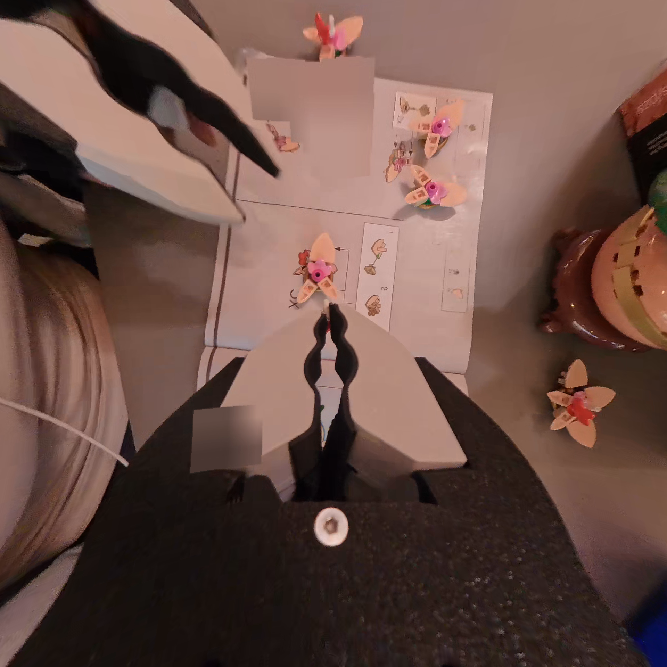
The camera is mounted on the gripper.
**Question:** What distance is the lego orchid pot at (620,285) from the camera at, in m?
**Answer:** 0.137 m

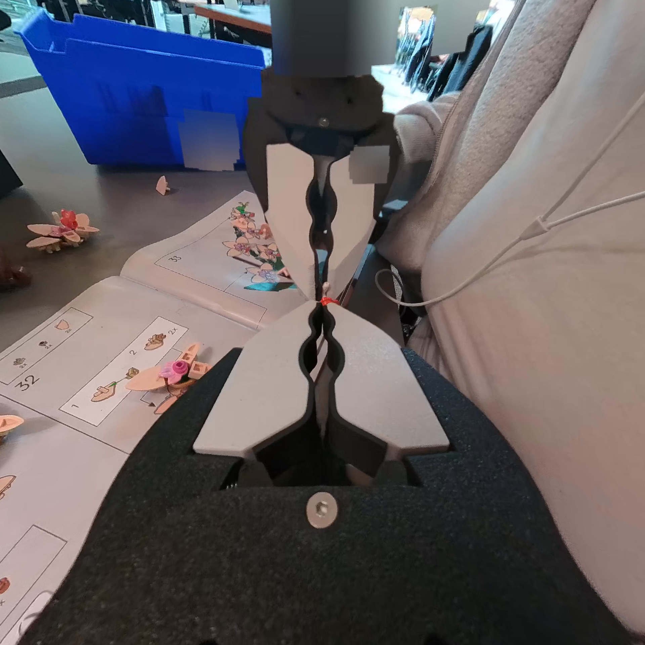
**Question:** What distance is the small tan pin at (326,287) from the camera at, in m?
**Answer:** 0.144 m

